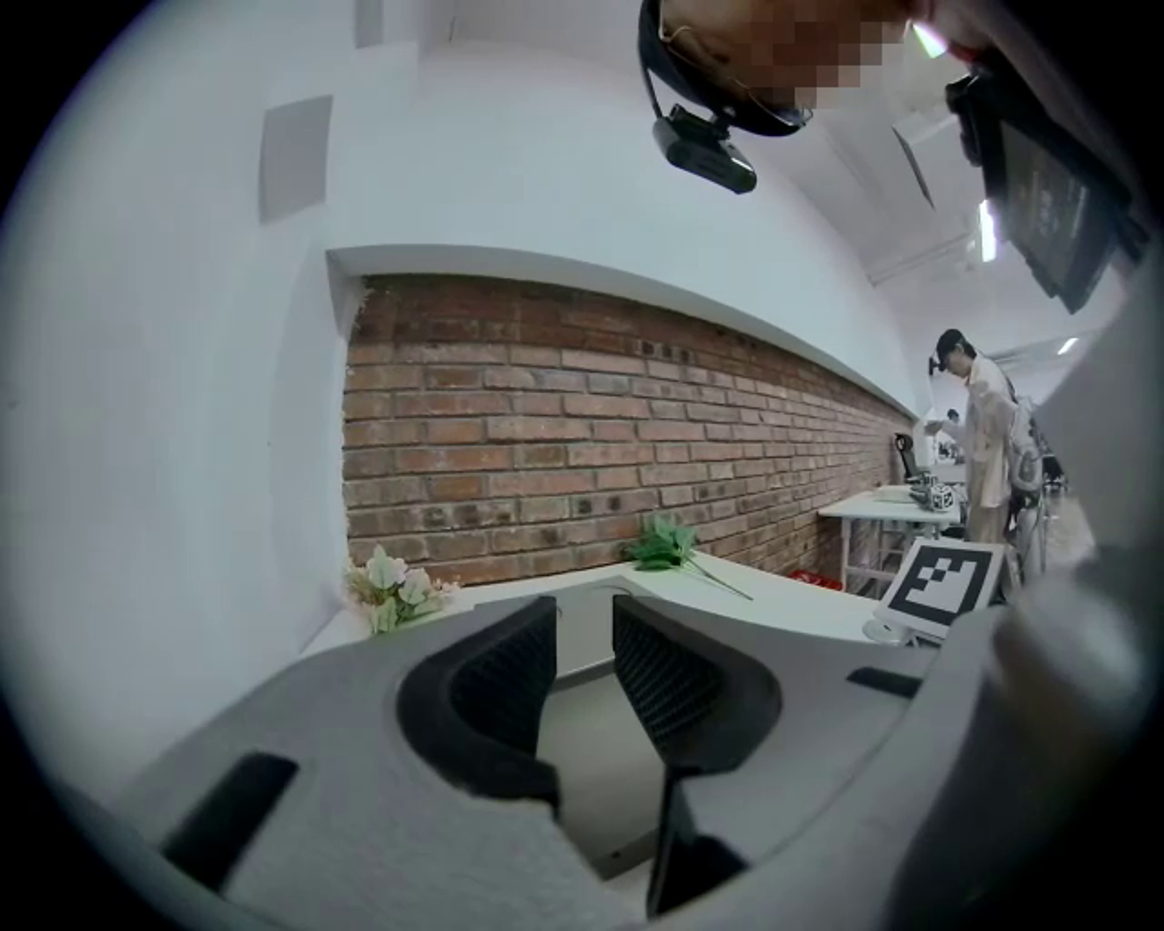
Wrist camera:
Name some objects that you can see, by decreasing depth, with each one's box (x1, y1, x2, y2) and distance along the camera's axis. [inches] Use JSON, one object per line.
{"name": "green leafy stem", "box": [626, 515, 753, 600], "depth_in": 22.7}
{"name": "white table", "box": [300, 553, 873, 675], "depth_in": 14.2}
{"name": "white flower bouquet", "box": [346, 546, 458, 635], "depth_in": 13.8}

